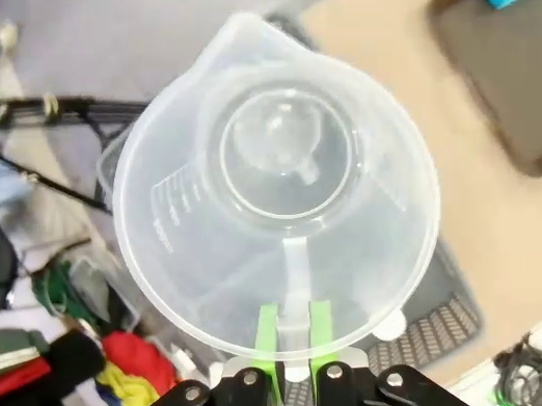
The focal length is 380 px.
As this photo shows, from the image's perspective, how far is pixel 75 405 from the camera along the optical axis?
1920 mm

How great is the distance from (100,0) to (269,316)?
75.31 inches

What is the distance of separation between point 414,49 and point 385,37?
0.04m

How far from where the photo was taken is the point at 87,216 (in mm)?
1674

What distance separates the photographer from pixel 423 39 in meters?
0.46

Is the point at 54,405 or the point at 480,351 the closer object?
the point at 480,351

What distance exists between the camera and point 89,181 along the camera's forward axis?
64.31 inches

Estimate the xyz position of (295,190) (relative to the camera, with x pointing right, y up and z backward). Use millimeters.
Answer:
(12, 6, -188)

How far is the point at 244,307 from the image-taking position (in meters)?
0.13

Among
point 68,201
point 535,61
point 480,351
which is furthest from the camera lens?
point 68,201

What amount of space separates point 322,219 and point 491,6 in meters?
0.48

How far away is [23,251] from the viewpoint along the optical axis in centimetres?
145.5

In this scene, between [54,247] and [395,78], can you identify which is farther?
[54,247]

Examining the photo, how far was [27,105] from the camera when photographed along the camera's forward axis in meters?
0.92

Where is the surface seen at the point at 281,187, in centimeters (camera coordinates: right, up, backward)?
(0.5, 0.8, -18.8)

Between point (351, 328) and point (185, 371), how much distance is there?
1566 millimetres

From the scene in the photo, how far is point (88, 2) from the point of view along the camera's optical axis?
153.0cm

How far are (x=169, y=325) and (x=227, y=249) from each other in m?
1.61

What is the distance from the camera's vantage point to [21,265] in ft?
4.62

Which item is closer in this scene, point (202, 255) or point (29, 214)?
point (202, 255)

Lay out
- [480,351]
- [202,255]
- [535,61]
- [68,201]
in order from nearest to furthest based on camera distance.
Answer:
1. [202,255]
2. [535,61]
3. [480,351]
4. [68,201]

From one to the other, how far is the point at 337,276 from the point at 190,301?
58 millimetres

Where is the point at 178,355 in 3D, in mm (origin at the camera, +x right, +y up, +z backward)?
(-399, -652, -1494)
